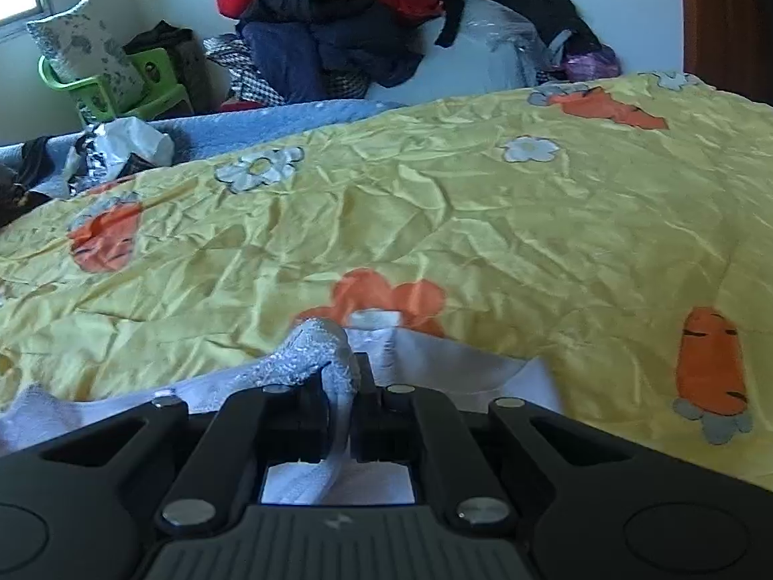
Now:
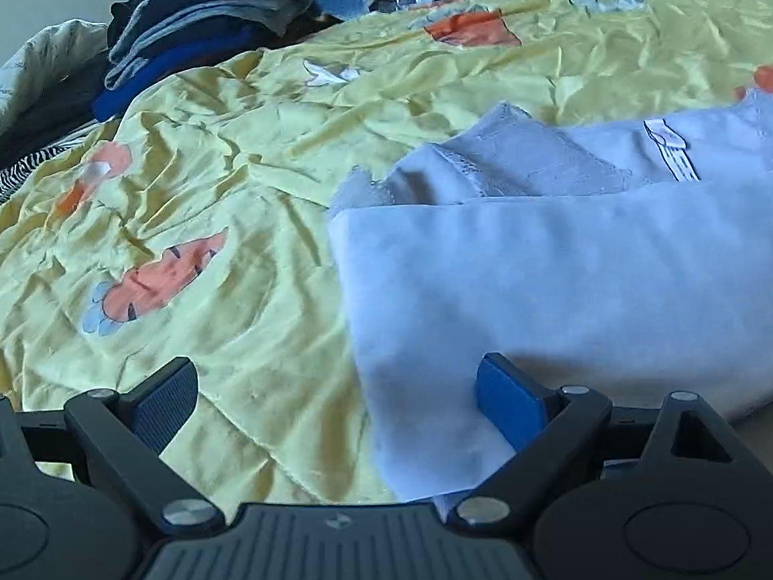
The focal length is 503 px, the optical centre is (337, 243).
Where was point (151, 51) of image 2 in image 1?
out of view
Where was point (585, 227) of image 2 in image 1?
hidden
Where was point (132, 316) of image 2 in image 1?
out of view
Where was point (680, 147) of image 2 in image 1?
hidden
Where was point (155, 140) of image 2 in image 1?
out of view
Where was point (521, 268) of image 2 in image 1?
out of view
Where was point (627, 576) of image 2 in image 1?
on the gripper
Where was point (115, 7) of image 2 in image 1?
out of view
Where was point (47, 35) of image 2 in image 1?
out of view
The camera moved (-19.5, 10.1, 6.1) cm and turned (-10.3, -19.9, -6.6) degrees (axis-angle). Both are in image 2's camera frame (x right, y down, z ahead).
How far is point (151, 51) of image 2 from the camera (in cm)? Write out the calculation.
Same point in image 1: out of view, so can't triangulate
Estimated depth ≈ 59.3 cm
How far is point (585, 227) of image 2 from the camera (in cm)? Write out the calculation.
Same point in image 1: hidden, so can't triangulate
Estimated depth ≈ 19.2 cm
